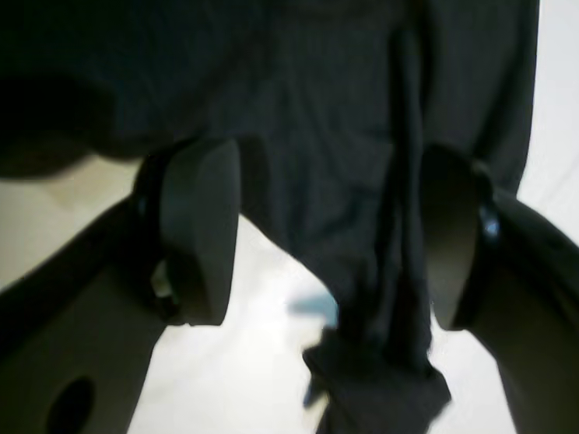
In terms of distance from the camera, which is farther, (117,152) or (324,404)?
(324,404)

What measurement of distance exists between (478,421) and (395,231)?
0.18m

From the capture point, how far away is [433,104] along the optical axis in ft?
0.76

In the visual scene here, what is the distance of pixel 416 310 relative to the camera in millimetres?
248

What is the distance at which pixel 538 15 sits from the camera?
0.769 ft

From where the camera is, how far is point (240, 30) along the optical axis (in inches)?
8.02

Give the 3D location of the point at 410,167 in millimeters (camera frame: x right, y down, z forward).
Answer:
(68, -28, 233)

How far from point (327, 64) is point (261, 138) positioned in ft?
0.17

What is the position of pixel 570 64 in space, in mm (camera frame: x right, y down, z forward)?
(177, -96, 252)

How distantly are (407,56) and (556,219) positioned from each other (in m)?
0.16

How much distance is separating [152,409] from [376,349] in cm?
13.1

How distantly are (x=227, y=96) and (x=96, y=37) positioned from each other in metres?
0.06

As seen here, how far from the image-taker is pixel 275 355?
0.839 ft

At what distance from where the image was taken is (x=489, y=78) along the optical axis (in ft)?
0.78

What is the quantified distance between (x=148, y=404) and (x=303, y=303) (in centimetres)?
10.1

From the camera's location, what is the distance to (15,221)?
206mm

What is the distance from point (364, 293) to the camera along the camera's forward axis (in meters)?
0.25

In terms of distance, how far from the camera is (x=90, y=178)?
210 millimetres

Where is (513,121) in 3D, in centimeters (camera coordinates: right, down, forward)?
(13.5, -5.8, 24.6)
